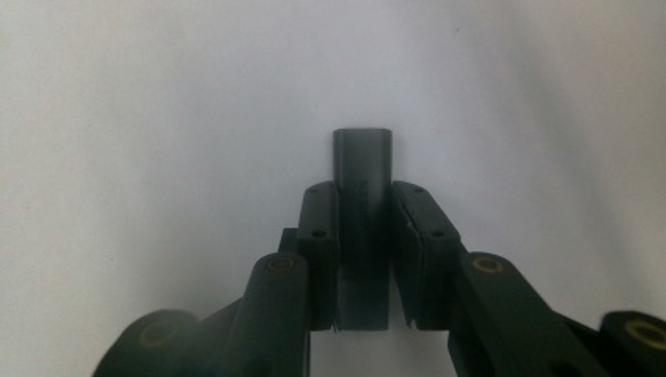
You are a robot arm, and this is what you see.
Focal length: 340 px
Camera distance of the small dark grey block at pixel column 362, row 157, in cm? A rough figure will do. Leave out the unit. 9
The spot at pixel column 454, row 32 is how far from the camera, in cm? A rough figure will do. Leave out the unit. 11
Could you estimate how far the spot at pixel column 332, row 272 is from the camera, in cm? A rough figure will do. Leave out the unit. 7
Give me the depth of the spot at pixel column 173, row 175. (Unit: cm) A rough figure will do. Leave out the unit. 12
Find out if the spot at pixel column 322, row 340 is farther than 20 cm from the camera no
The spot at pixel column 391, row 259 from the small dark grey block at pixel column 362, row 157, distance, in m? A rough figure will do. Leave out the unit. 0.03
